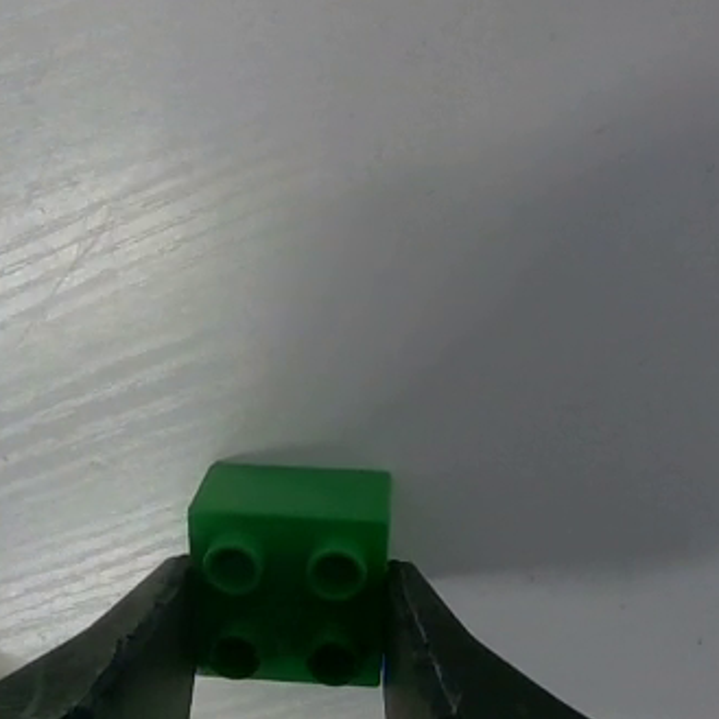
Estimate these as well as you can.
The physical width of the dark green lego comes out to 0.030 m.
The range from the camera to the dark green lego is 0.133 m.
